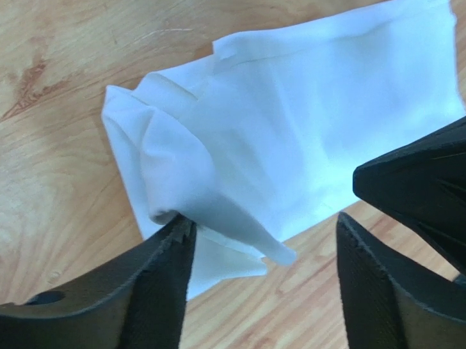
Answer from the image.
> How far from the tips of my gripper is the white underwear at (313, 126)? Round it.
5 cm
